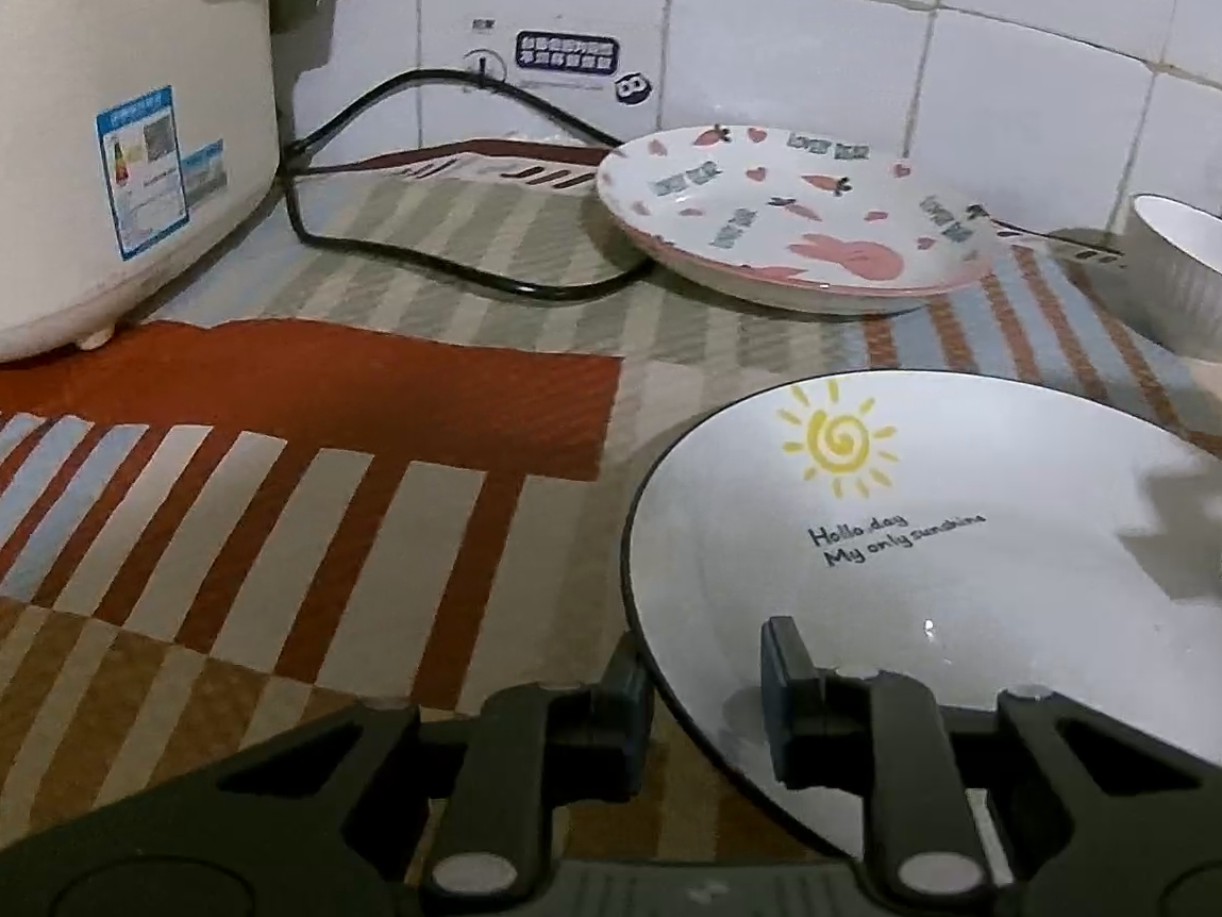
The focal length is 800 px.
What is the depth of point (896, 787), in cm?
7.4
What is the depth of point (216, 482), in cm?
23.2
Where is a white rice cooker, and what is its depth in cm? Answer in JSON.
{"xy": [111, 145], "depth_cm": 23.8}
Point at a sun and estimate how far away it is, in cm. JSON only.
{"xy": [838, 443], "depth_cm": 23.4}
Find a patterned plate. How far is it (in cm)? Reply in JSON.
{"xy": [773, 217], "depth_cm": 40.8}
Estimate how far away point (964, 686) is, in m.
0.185
